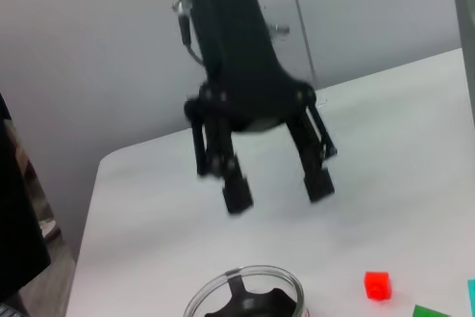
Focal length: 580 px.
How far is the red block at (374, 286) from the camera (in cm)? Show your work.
True size ~ 1.7 cm
Opposite edges: (365, 286), (390, 286)
Size in the image = 390 - 365 = 25 px
Depth = focal length * true size / size in the image = 580 * 1.7 / 25 = 39.4 cm
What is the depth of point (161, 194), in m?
0.625
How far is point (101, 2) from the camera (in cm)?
73.4
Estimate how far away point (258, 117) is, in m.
0.383
